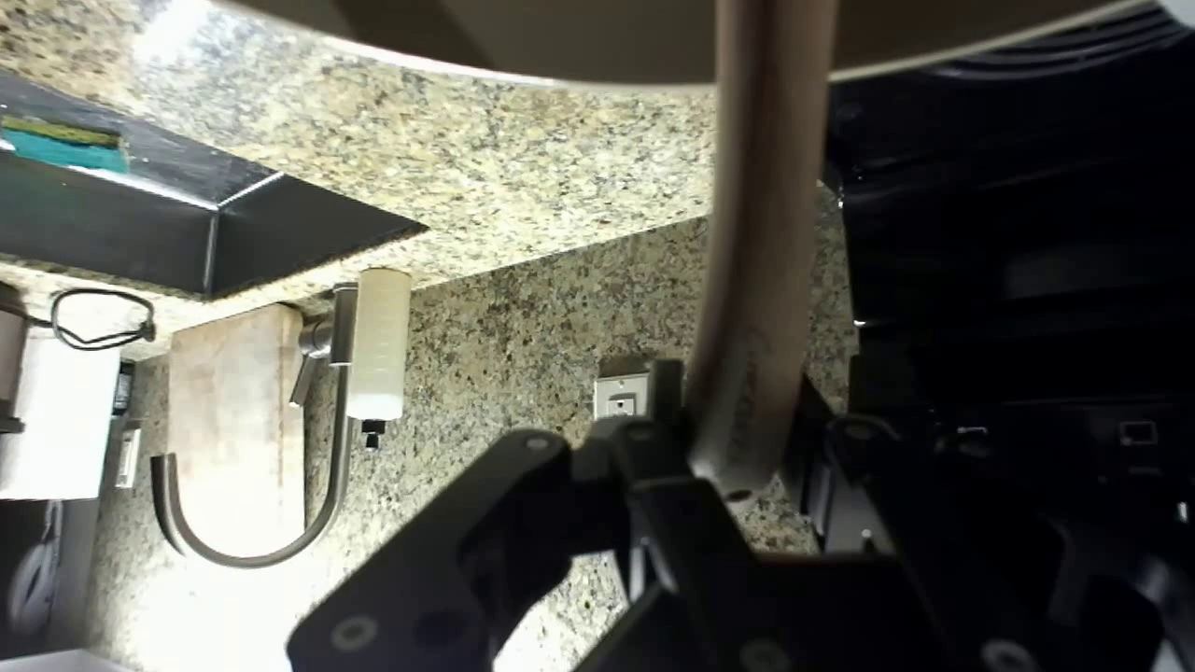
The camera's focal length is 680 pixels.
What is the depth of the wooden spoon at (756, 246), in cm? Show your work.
Real span ≈ 2.0 cm
Edges: (710, 243), (812, 251)
Span in the image = √((812 − 710)² + (251 − 243)²) = 102 px
Distance = focal length × real span ÷ span in the image = 680 × 2.0 ÷ 102 = 13.3 cm
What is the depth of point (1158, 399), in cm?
33.8
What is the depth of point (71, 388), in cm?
123.3
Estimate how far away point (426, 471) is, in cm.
83.8
